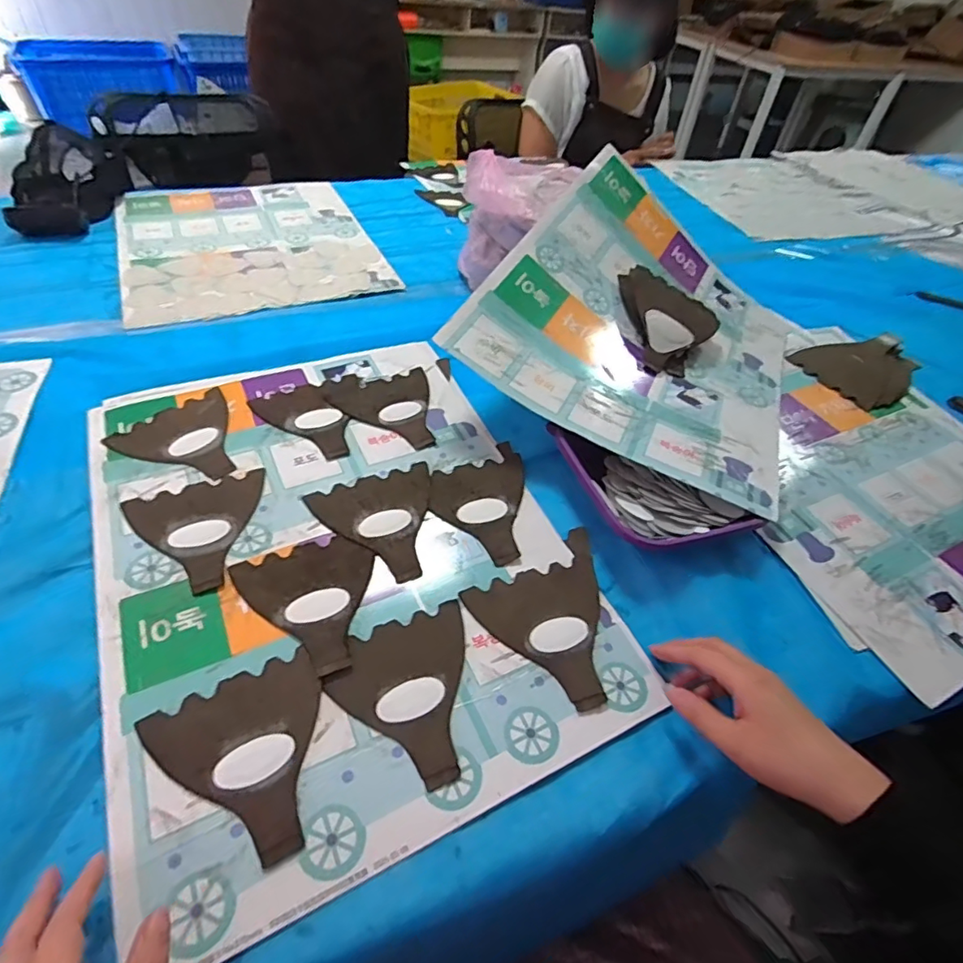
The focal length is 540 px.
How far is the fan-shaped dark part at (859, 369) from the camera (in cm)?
77.6
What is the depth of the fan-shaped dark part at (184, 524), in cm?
49.5
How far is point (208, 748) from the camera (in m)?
0.368
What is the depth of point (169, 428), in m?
0.567
